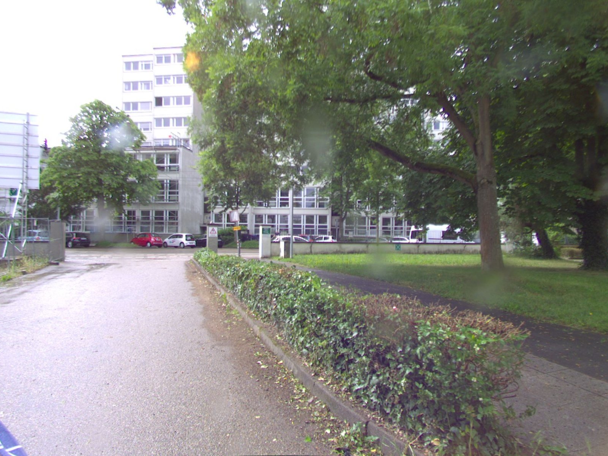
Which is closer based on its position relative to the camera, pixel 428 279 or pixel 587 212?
pixel 428 279

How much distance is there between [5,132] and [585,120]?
78.6 feet

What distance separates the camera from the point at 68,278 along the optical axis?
39.4 feet

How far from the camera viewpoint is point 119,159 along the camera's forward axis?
113ft

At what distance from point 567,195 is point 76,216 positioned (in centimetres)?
4319

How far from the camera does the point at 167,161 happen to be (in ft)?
151

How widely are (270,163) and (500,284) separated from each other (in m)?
8.04

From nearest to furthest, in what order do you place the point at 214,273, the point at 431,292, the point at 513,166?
the point at 431,292, the point at 214,273, the point at 513,166

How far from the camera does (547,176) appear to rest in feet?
41.9

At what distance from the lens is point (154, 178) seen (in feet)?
123

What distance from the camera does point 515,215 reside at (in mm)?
13174

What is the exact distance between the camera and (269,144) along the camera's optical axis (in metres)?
9.96

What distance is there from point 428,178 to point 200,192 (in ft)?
138

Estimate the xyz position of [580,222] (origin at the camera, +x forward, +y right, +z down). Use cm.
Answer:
(1330, 929, -18)

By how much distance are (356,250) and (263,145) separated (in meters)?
14.8

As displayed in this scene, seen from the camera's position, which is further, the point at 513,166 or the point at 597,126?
the point at 513,166

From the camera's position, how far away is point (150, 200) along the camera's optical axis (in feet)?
149

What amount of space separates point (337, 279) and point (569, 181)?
8.31 m

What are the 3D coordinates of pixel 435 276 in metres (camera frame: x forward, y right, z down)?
(10.40, 3.51, 1.28)

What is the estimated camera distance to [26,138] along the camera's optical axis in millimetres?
16918

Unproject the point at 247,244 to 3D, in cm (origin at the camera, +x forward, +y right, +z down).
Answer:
(4034, -605, 172)

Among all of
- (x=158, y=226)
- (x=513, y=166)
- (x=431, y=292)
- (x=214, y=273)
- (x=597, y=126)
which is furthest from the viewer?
(x=158, y=226)

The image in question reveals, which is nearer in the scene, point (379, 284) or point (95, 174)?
point (379, 284)
